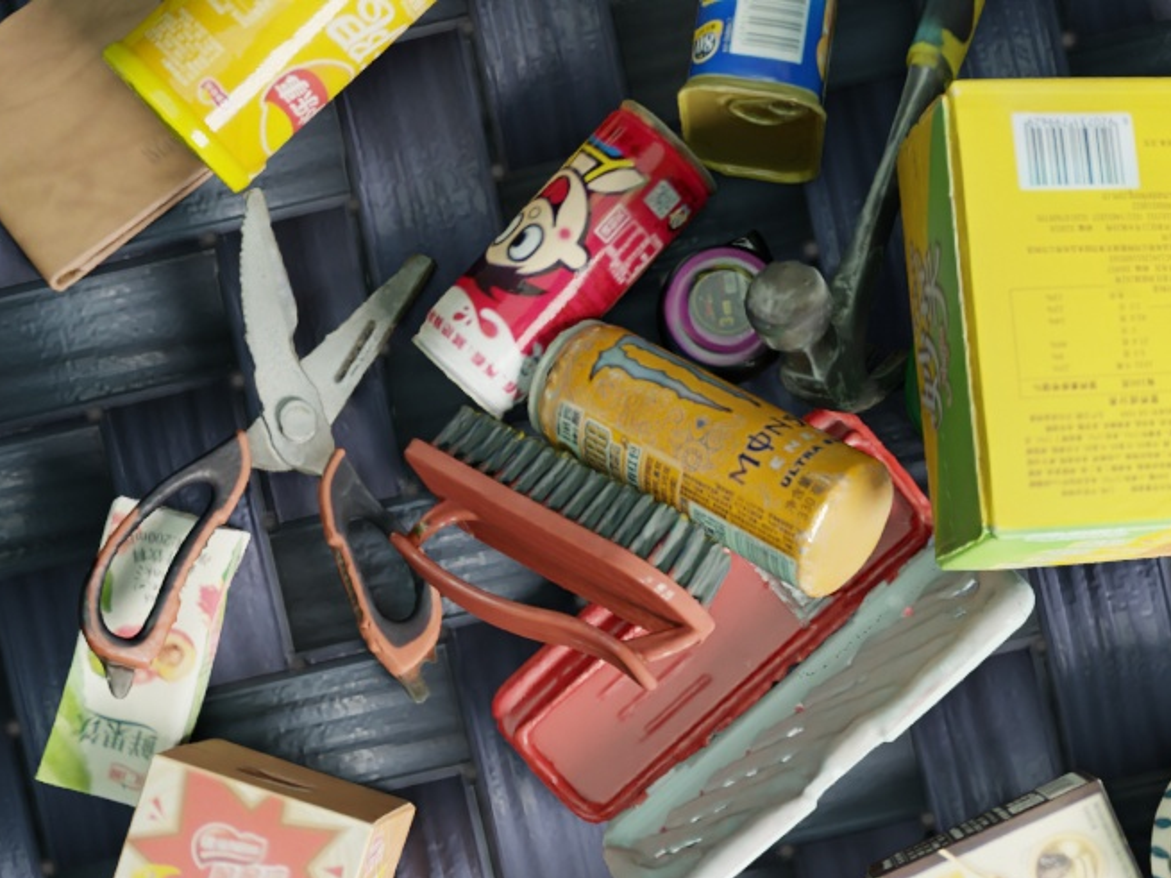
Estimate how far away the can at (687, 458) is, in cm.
64.6
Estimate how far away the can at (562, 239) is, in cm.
67.7
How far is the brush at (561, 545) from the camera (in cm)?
64.7
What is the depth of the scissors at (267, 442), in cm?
66.9
